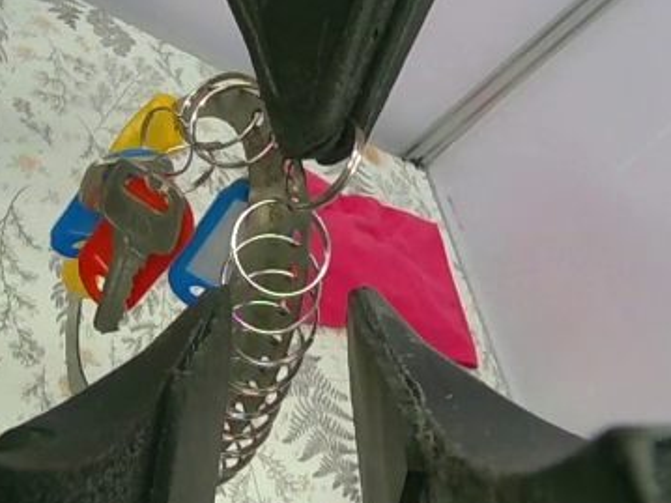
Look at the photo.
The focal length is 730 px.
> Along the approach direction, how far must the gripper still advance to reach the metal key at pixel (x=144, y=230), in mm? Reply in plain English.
Along where the gripper points, the separation between its tips and the metal key at pixel (x=144, y=230) is 28 millimeters.
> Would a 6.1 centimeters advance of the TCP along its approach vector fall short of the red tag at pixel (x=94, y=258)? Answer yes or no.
no
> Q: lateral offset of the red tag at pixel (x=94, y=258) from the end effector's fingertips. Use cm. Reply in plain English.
Taken left-right from the claw, the red tag at pixel (x=94, y=258) is located 5.2 centimeters left.
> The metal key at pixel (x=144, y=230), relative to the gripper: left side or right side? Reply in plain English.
The metal key at pixel (x=144, y=230) is positioned to the gripper's left.
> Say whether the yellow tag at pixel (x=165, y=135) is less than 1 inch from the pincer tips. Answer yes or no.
no
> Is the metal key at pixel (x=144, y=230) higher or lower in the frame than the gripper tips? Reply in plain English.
In the frame, the metal key at pixel (x=144, y=230) appears higher than the gripper tips.
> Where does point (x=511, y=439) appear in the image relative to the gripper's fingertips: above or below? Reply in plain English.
In the image, point (x=511, y=439) is below the gripper's fingertips.
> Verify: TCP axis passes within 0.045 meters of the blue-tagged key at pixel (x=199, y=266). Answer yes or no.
yes
